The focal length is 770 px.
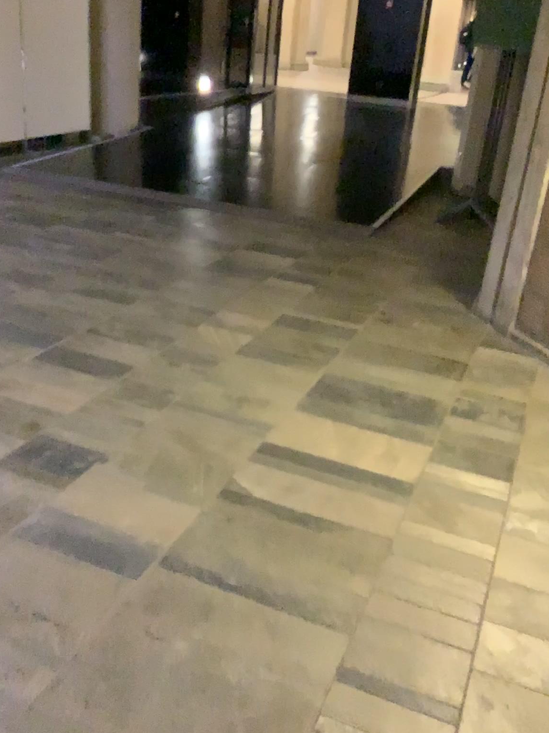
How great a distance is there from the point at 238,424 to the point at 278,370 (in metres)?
0.58

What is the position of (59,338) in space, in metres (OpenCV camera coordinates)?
(-1.05, -0.14, 3.72)

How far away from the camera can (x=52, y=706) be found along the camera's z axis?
1735 millimetres

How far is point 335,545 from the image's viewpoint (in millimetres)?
2409

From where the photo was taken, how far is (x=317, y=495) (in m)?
2.66

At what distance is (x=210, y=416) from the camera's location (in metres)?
3.11

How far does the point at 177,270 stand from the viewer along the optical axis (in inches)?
192

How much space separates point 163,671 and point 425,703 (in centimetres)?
64

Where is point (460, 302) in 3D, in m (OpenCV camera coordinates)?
(1.13, -0.39, 4.72)

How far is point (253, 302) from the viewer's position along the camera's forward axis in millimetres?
4415

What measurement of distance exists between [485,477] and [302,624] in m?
1.09

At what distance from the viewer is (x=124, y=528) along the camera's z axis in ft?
7.80

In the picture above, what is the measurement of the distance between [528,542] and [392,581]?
54cm

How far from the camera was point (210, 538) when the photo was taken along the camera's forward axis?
238 cm

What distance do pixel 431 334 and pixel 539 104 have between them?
126cm

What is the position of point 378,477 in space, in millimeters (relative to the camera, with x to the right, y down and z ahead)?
(377, 404, 2803)

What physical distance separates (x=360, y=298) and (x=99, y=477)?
2.44 meters

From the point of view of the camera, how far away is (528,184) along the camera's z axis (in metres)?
3.95
